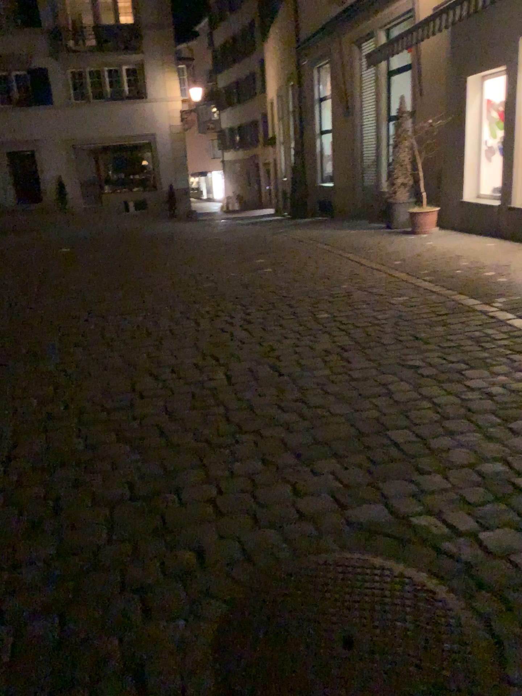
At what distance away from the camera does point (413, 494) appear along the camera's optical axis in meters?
2.21

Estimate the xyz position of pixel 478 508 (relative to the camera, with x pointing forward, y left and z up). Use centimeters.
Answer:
(212, -81, -62)

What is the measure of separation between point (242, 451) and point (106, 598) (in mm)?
970

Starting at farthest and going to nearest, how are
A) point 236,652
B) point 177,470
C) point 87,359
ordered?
1. point 87,359
2. point 177,470
3. point 236,652

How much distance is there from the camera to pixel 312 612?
66.1 inches

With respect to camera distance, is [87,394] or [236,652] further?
[87,394]

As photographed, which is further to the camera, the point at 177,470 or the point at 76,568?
the point at 177,470

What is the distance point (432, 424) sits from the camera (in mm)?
2777

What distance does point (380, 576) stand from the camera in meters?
1.80

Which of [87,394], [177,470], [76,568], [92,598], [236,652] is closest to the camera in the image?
[236,652]

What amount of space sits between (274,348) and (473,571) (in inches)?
94.7

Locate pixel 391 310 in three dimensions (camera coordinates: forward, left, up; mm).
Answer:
(4820, -1103, 255)

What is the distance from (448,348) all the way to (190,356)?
1732 mm

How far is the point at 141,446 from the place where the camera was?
273 cm

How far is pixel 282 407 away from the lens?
305 centimetres

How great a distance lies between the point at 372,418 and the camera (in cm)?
287

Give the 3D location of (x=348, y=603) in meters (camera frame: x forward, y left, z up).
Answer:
(1.70, -0.26, -0.78)

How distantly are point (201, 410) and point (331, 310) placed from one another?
219cm

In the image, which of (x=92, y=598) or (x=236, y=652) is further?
(x=92, y=598)

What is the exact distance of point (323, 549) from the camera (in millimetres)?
1927

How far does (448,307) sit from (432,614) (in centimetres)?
352

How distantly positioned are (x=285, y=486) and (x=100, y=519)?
722mm

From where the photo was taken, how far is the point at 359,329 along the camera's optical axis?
435cm
